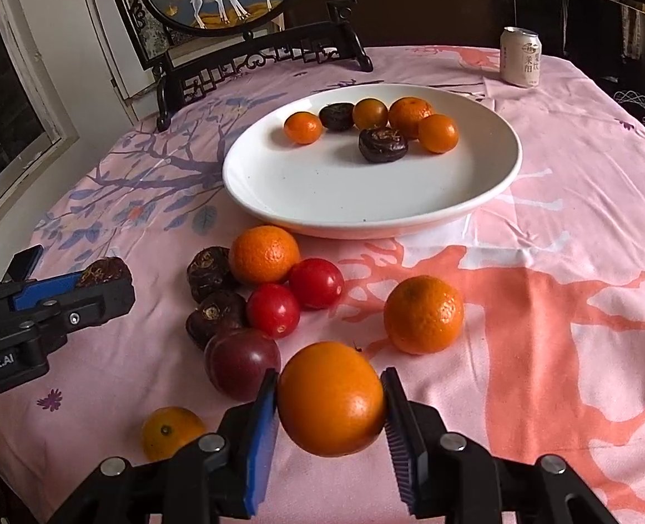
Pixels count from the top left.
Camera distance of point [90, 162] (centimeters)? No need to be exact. About 115 centimetres from the camera.
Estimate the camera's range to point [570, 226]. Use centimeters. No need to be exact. Point [570, 226] sits about 20 centimetres away.
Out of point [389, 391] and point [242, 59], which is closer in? The nearer one is point [389, 391].
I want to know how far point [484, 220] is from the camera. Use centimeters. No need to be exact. The camera is 23 centimetres from point [484, 220].
